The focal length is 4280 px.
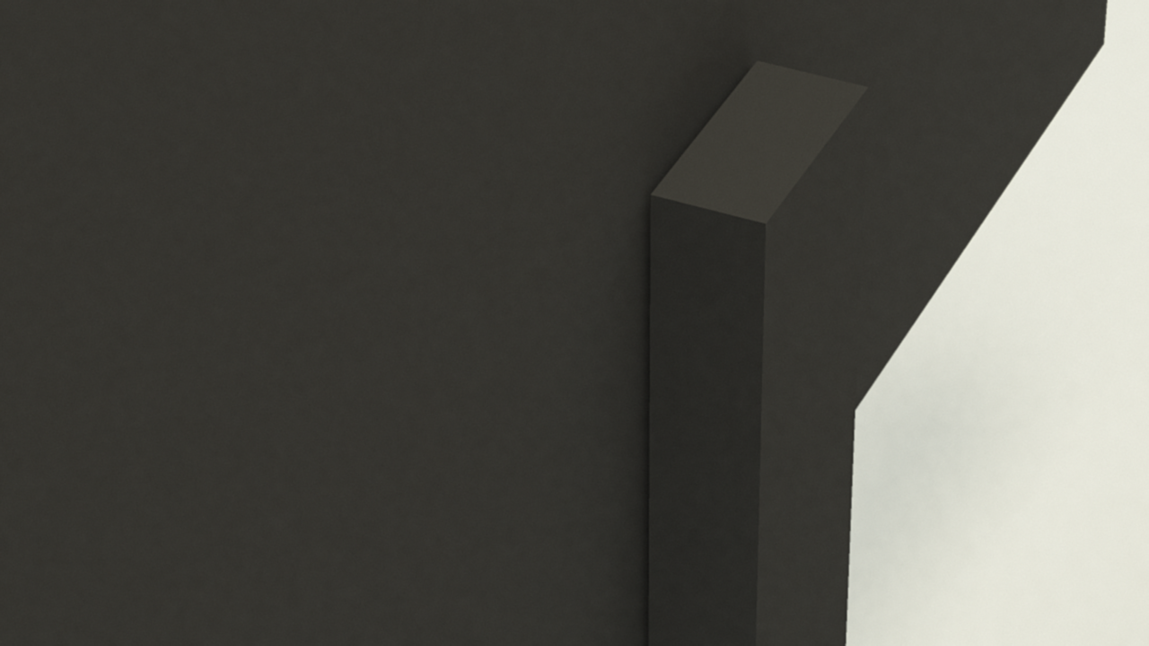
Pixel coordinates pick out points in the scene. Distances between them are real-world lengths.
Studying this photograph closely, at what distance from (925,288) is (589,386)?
224mm

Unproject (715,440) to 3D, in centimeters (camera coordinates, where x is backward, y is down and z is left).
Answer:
(-88.4, 2.4, -2.9)

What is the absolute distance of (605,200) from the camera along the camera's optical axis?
0.84m

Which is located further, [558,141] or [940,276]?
[940,276]

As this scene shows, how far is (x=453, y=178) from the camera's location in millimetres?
763

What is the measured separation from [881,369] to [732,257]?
0.639ft

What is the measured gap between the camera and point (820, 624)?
3.124ft

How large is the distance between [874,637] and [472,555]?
14.84 inches

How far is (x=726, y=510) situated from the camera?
2.931 ft

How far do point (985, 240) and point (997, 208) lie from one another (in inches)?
0.71

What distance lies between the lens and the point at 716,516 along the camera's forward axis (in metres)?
0.90

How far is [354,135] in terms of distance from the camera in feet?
2.36

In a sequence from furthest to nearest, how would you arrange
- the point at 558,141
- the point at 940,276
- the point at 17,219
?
the point at 940,276, the point at 558,141, the point at 17,219

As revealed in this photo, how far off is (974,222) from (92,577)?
0.46 meters

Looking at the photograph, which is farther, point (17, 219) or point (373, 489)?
point (373, 489)

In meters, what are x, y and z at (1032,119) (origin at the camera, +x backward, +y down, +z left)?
(-1.116, -0.053, -0.120)

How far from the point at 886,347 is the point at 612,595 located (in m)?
0.17

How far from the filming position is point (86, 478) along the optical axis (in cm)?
65.7

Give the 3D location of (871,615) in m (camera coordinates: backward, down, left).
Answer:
(-1.186, 0.081, -0.082)

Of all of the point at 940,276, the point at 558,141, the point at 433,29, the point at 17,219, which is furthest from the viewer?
the point at 940,276

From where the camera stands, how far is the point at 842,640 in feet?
3.19

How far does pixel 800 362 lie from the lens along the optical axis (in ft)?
2.92
